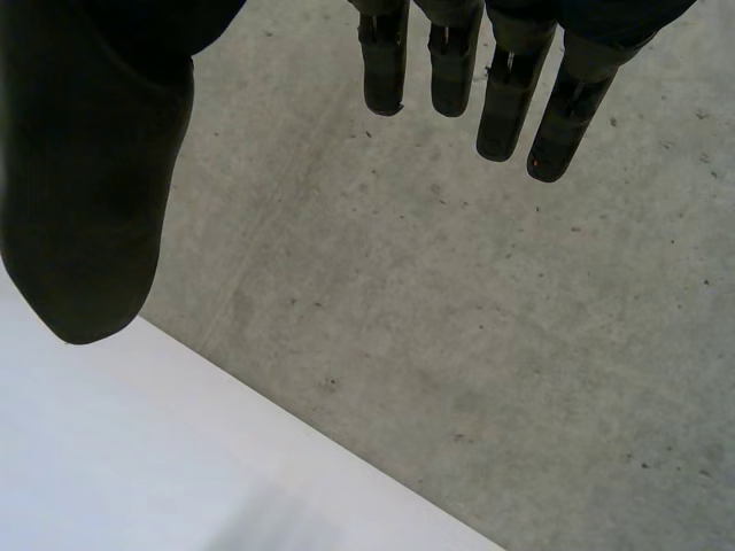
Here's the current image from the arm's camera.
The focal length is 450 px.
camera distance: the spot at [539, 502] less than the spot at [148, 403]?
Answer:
no
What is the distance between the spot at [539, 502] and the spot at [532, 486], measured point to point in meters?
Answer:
~0.025m
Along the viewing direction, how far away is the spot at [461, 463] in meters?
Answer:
~0.659m
